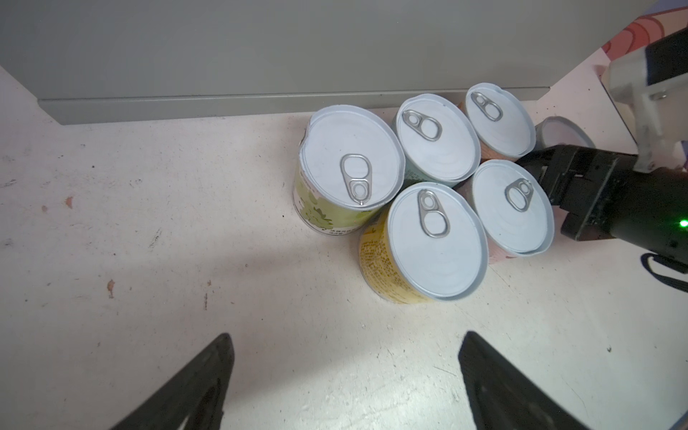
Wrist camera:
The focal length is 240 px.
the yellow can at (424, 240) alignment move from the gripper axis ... Right: 5.2 centimetres, up: 0.2 centimetres
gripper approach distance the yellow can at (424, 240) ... 6.9 centimetres
